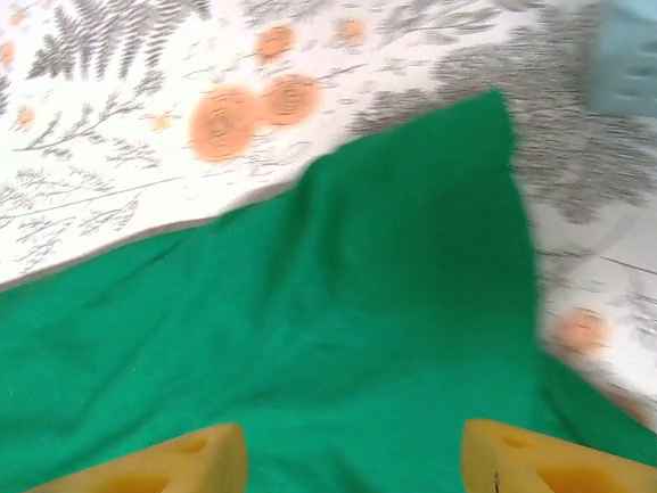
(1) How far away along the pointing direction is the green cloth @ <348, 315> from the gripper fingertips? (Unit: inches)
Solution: Approx. 3.7 in
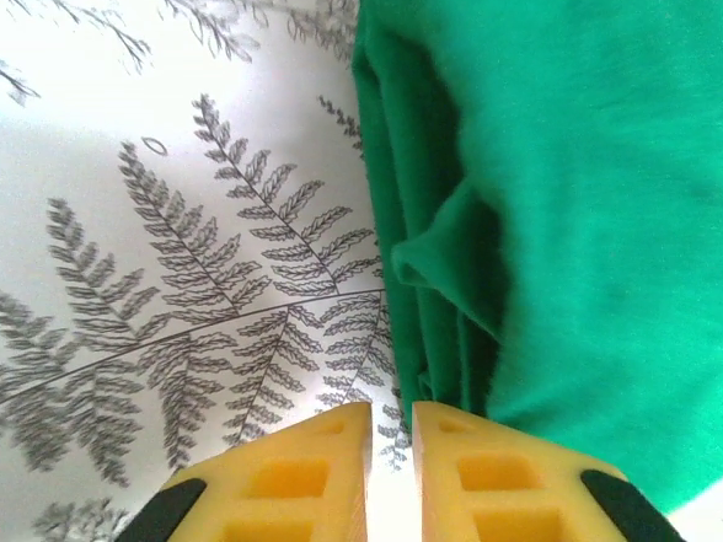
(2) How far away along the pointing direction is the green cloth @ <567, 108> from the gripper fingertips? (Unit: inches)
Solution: Approx. 0.9 in
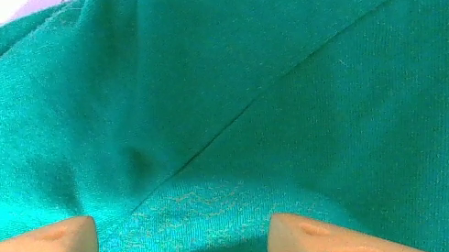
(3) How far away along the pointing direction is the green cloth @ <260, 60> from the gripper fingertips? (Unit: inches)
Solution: Approx. 1.6 in
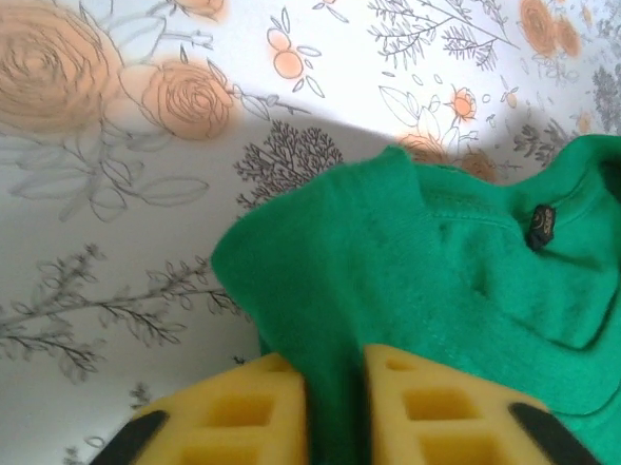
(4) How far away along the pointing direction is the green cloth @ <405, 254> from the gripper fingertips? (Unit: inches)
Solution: Approx. 1.0 in
